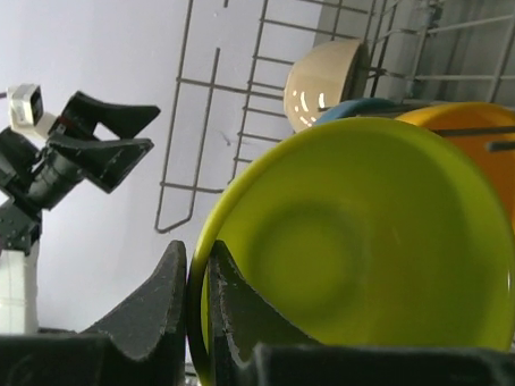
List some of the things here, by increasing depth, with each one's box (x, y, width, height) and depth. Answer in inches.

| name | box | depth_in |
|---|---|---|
| blue bowl | [314, 98, 82, 27] | 12.7 |
| beige cup | [284, 40, 85, 93] | 15.7 |

